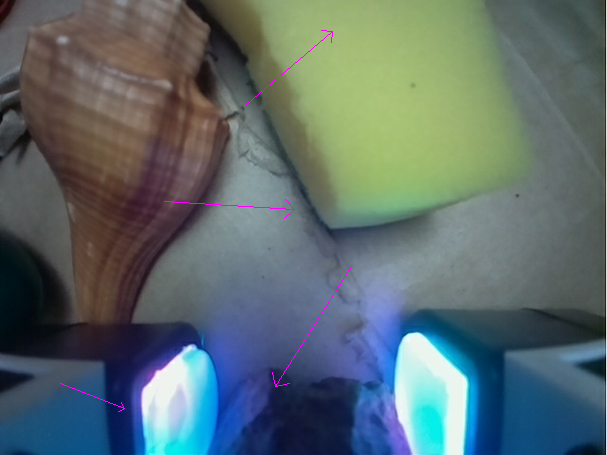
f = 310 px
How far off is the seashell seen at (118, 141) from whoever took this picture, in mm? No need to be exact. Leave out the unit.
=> 43
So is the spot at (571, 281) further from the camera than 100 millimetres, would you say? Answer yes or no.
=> No.
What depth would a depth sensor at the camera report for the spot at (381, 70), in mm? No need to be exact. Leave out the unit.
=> 39
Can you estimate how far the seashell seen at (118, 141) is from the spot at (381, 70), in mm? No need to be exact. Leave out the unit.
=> 37
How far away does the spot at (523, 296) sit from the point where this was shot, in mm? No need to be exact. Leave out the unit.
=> 63
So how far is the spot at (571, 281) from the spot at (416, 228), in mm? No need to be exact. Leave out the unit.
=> 37
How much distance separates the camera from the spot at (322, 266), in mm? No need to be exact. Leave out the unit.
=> 65
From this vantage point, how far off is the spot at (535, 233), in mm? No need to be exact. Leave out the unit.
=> 64
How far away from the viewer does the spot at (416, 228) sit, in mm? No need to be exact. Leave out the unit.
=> 65
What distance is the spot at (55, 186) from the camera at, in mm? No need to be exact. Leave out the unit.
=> 68
